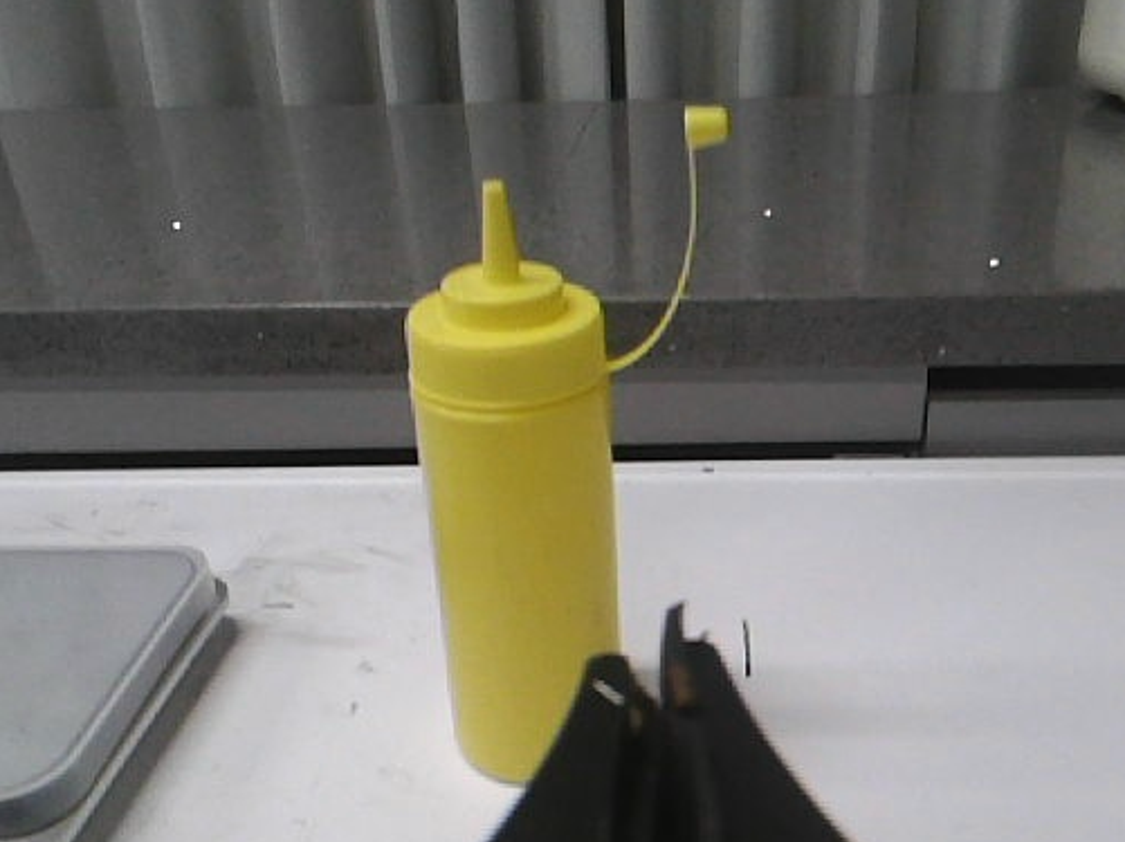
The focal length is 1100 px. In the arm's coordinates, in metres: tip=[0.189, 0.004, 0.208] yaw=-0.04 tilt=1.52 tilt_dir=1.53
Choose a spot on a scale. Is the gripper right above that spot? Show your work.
Scale: pixel (70, 659)
Spot straight below the gripper: below the image
Error right in the image ≈ -0.221 m
Error up in the image ≈ 0.240 m
Image right, in the arm's axes = (cos(yaw), sin(yaw)) = (cos(-0.04), sin(-0.04)) = (0.999, -0.040)
Image up, in the arm's axes = (-sin(yaw), cos(yaw)) = (0.040, 0.999)
Move = error right * image right + error up * image up = -0.221 * (0.999, -0.040) + 0.240 * (0.040, 0.999) = (-0.211, 0.249) m
New position = tip + move = (0.189, 0.004) + (-0.211, 0.249) = (-0.022, 0.253) m
Distance to move = sqrt((-0.211)^2 + 0.249^2) = 0.326 m
Lined up (within 0.02 m)? 0.326 >= 0.02, so no
